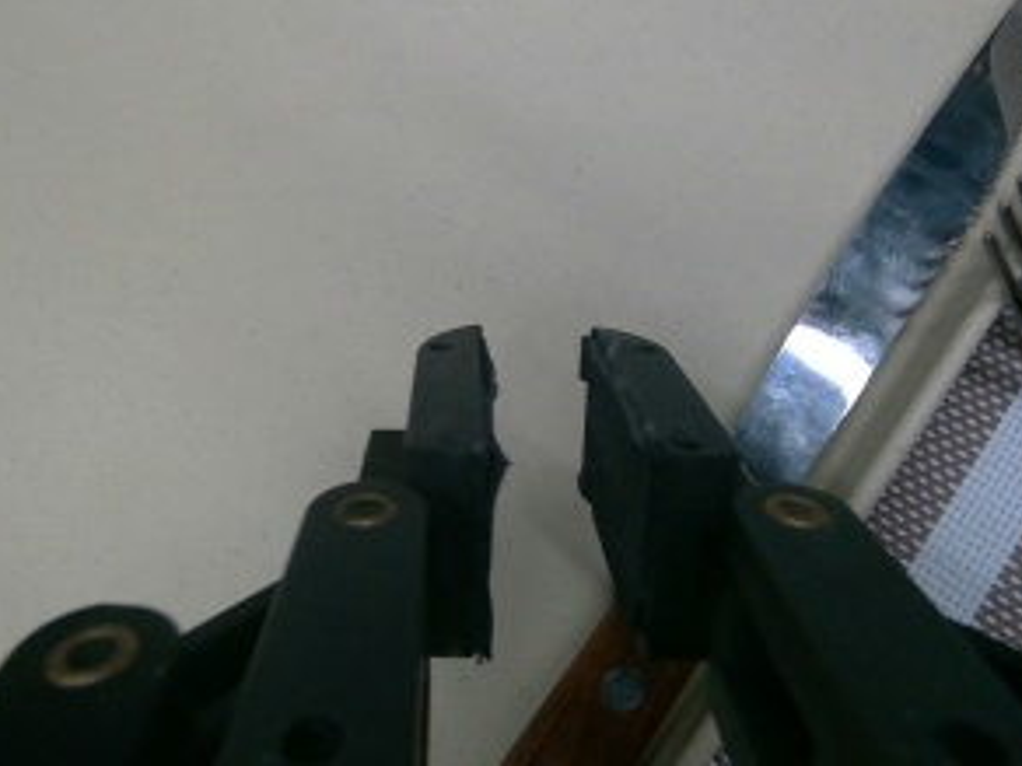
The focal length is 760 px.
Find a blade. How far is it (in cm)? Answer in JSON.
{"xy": [943, 180], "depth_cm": 13.1}
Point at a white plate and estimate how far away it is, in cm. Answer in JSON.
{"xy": [148, 162], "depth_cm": 15.7}
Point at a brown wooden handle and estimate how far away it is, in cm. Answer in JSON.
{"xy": [593, 725], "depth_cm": 10.8}
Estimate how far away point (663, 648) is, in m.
0.077
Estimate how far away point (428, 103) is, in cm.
15.4
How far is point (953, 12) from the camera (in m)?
0.144
